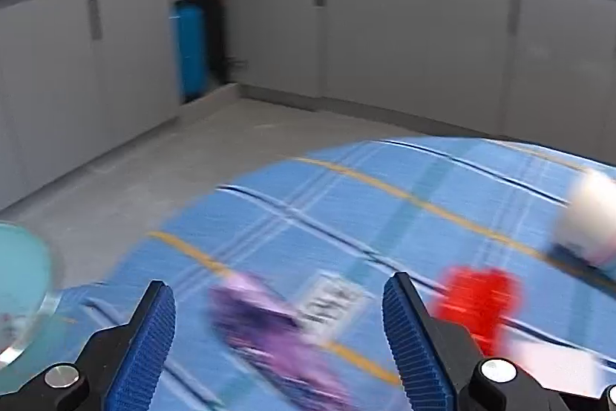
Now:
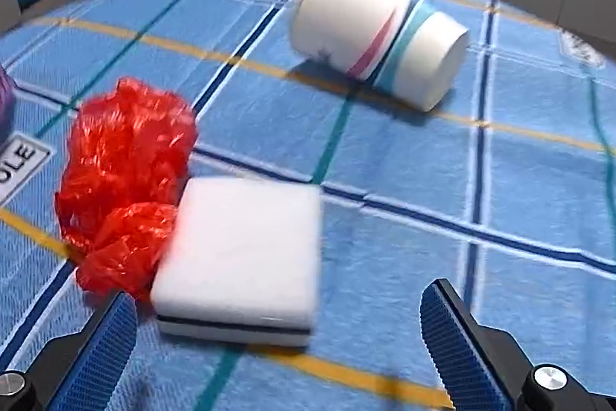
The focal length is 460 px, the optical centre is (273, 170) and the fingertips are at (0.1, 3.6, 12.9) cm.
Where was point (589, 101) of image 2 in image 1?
out of view
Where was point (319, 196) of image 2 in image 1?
[591, 359]
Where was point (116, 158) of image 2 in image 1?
[480, 325]
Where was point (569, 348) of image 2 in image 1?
out of view
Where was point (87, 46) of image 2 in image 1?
[371, 199]
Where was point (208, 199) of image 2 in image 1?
[535, 358]
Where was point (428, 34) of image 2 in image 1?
out of view
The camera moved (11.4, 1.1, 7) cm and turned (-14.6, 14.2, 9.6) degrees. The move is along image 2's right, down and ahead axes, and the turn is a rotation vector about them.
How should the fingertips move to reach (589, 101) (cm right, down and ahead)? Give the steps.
In image 1: out of view, so can't triangulate
Estimated depth ≈ 24.1 cm
Right of the camera ≈ 20.2 cm
Down from the camera ≈ -4.4 cm
Offset = (right, down, depth) − fingertips = (20.2, -4.4, 24.1) − (0.1, 3.6, 12.9) = (20.1, -8.0, 11.2) cm
Is that point where the fingertips would close? no
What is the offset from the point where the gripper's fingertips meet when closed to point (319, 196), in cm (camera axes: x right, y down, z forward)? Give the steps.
In image 1: (591, 359)
Lens distortion: too large to triangulate
Estimated depth ≈ 16.9 cm
Right of the camera = (x − centre x) × depth ÷ focal length = (319 − 273) × 16.9 ÷ 460 = 1.7 cm
Down from the camera = (y − centre y) × depth ÷ focal length = (196 − 170) × 16.9 ÷ 460 = 1.0 cm
Offset = (right, down, depth) − fingertips = (1.7, 1.0, 16.9) − (0.1, 3.6, 12.9) = (1.6, -2.6, 4.0) cm
Is that point where the fingertips would close? no
